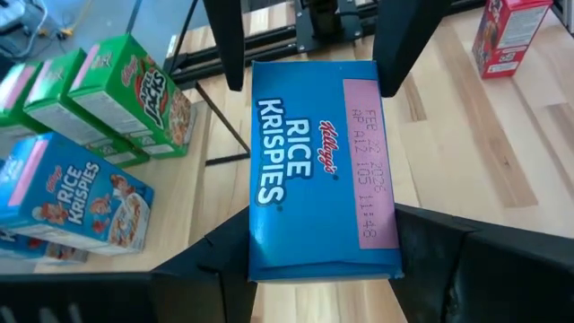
In a smallest-to-largest lineup, would putting the green cereal box at pixel column 124, row 90 before the blue cereal box at pixel column 324, row 224 be a mistake? Yes.
Which should you avoid if you want the smaller object, the blue cereal box at pixel column 324, row 224 or the green cereal box at pixel column 124, row 90? The green cereal box.
